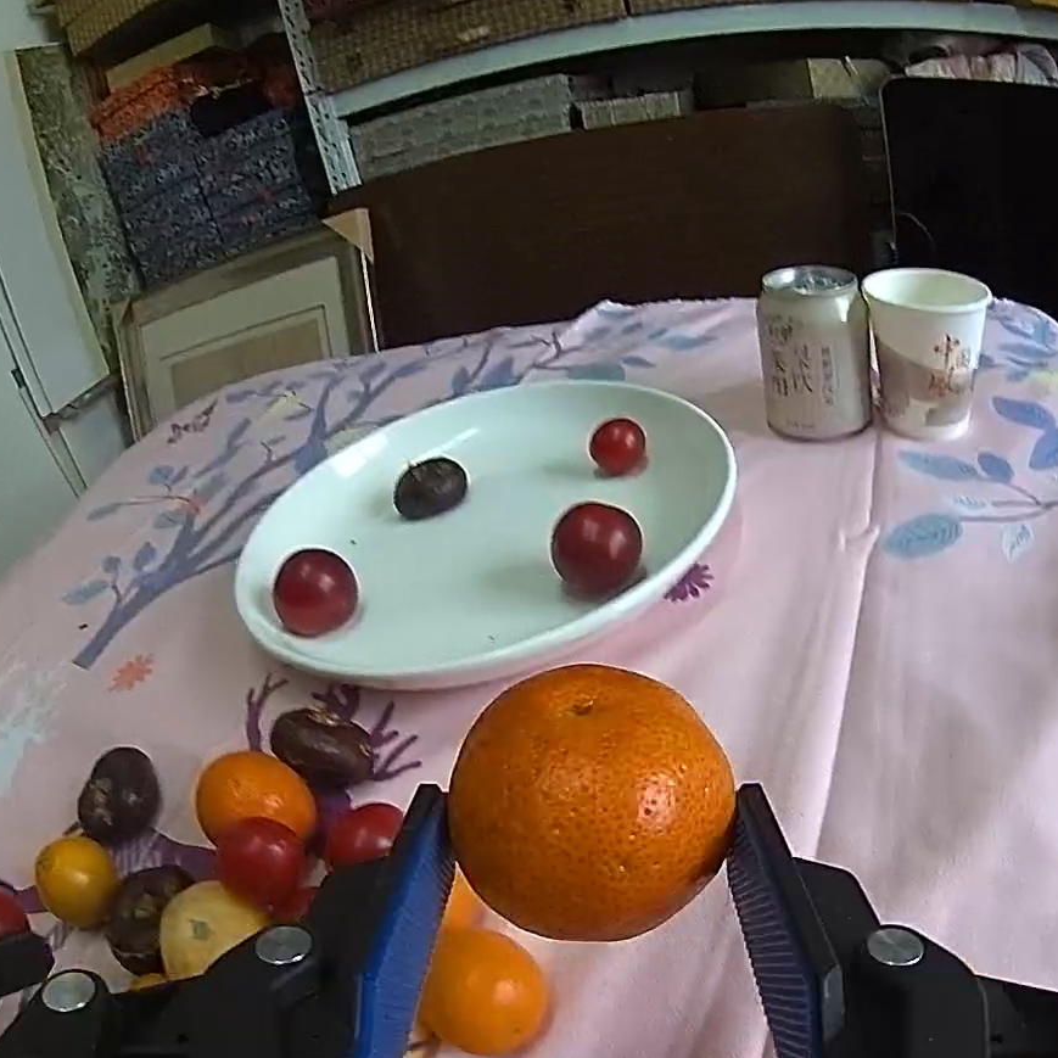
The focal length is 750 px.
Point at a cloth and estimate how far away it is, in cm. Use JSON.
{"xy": [1011, 677], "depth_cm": 24.4}
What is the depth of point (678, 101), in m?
0.982
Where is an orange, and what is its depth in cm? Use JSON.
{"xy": [591, 798], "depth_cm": 10.3}
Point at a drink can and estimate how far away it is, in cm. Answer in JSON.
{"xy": [815, 336], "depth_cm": 36.5}
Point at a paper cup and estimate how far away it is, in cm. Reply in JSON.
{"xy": [929, 314], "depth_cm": 32.8}
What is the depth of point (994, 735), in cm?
22.7
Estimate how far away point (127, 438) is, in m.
1.418
